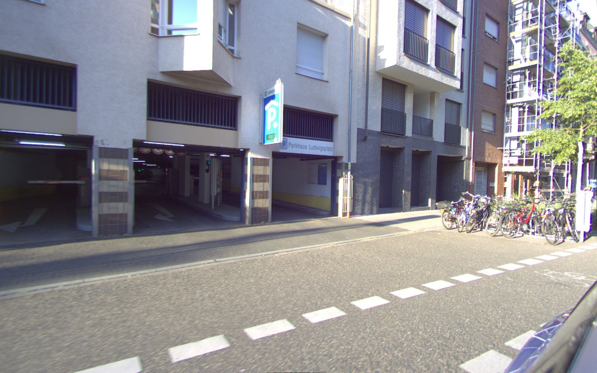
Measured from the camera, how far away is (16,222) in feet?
28.0

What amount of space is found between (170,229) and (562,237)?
32.5ft

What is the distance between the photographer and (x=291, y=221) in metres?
10.1

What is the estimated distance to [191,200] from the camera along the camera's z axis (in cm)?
1401

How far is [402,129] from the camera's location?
46.1 ft

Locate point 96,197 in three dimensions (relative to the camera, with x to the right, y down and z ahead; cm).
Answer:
(-458, 32, 714)

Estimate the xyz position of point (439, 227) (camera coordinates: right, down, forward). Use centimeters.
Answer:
(470, 139, 1000)

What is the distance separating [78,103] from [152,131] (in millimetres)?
1627

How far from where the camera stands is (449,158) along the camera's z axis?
715 inches

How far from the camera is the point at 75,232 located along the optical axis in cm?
746

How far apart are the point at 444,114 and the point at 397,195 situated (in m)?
5.06

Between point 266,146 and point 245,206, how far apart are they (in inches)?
75.6

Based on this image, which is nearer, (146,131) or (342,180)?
(146,131)

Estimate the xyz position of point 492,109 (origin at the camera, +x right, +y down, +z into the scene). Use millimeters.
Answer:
(12266, -4354, 19085)

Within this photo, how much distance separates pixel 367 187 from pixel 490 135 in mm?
11388

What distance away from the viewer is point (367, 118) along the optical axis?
1227cm

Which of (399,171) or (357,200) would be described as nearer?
(357,200)

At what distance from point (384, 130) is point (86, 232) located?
1094 cm

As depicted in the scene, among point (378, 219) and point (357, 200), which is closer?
point (378, 219)

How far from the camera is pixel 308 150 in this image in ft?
36.0

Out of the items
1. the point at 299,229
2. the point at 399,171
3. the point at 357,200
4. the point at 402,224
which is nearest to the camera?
the point at 299,229

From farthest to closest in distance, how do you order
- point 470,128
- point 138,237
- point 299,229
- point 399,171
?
1. point 470,128
2. point 399,171
3. point 299,229
4. point 138,237

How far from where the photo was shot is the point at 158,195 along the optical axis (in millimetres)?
16560
